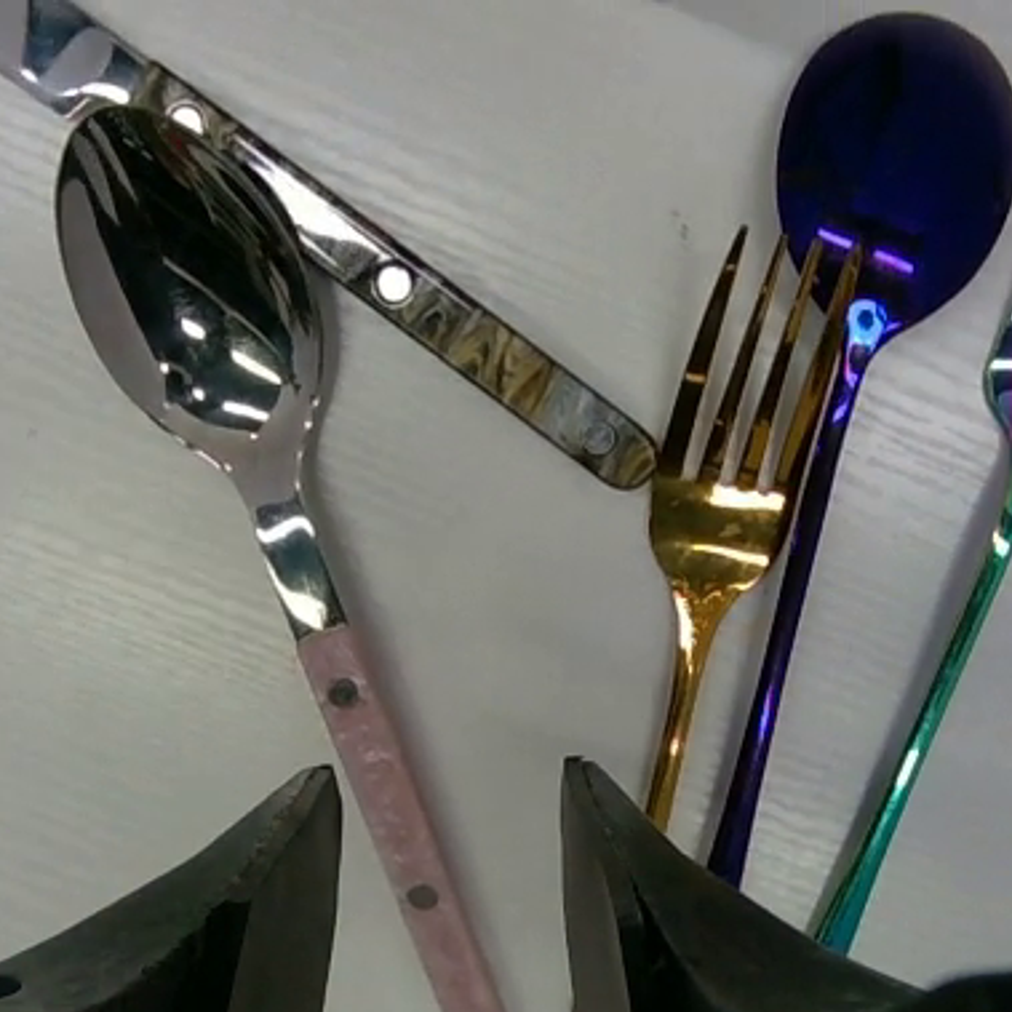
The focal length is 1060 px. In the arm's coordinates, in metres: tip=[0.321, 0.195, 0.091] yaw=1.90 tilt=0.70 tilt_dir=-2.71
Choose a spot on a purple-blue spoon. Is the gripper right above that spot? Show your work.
Purple-blue spoon: at (895, 134)
Where the gripper would land: (491, 685)
Error right in the image ≈ 0.070 m
Error up in the image ≈ 0.098 m
Image right, in the arm's axes = (cos(yaw), sin(yaw)) = (cos(1.90), sin(1.90)) = (-0.323, 0.946)
Image up, in the arm's axes = (-sin(yaw), cos(yaw)) = (-0.946, -0.323)
Move = error right × image right + error up × image up = 0.070 × (-0.323, 0.946) + 0.098 × (-0.946, -0.323) = (-0.115, 0.035) m
Target = tip + move = (0.321, 0.195) + (-0.115, 0.035) = (0.206, 0.230) m
Distance to move = √((-0.115)² + 0.035²) = 0.120 m
Lined up (within 0.02 m)? 0.120 ≥ 0.02, so no
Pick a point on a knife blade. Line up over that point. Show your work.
Knife blade: at (428, 316)
Where the gripper would land: (491, 685)
Error right in the image ≈ -0.010 m
Error up in the image ≈ 0.071 m
Image right, in the arm's axes = (cos(yaw), sin(yaw)) = (cos(1.90), sin(1.90)) = (-0.323, 0.946)
Image up, in the arm's axes = (-sin(yaw), cos(yaw)) = (-0.946, -0.323)
Move = error right × image right + error up × image up = -0.010 × (-0.323, 0.946) + 0.071 × (-0.946, -0.323) = (-0.064, -0.032) m
Target = tip + move = (0.321, 0.195) + (-0.064, -0.032) = (0.257, 0.163) m
Distance to move = √((-0.064)² + (-0.032)²) = 0.072 m
Lined up before the move (within 0.02 m)? 0.072 ≥ 0.02, so no
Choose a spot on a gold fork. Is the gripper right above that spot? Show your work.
Gold fork: at (722, 508)
Where the gripper would land: (491, 685)
Error right in the image ≈ 0.044 m
Error up in the image ≈ 0.036 m
Image right, in the arm's axes = (cos(yaw), sin(yaw)) = (cos(1.90), sin(1.90)) = (-0.323, 0.946)
Image up, in the arm's axes = (-sin(yaw), cos(yaw)) = (-0.946, -0.323)
Move = error right × image right + error up × image up = 0.044 × (-0.323, 0.946) + 0.036 × (-0.946, -0.323) = (-0.048, 0.030) m
Target = tip + move = (0.321, 0.195) + (-0.048, 0.030) = (0.273, 0.225) m
Distance to move = √((-0.048)² + 0.030²) = 0.057 m
Lined up (within 0.02 m)? 0.057 ≥ 0.02, so no
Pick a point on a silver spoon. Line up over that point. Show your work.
Silver spoon: at (196, 268)
Where the gripper would land: (491, 685)
Error right in the image ≈ -0.045 m
Error up in the image ≈ 0.078 m
Image right, in the arm's axes = (cos(yaw), sin(yaw)) = (cos(1.90), sin(1.90)) = (-0.323, 0.946)
Image up, in the arm's axes = (-sin(yaw), cos(yaw)) = (-0.946, -0.323)
Move = error right × image right + error up × image up = -0.045 × (-0.323, 0.946) + 0.078 × (-0.946, -0.323) = (-0.059, -0.068) m
Target = tip + move = (0.321, 0.195) + (-0.059, -0.068) = (0.262, 0.127) m
Distance to move = √((-0.059)² + (-0.068)²) = 0.090 m
Lined up before the move (within 0.02 m)? 0.090 ≥ 0.02, so no
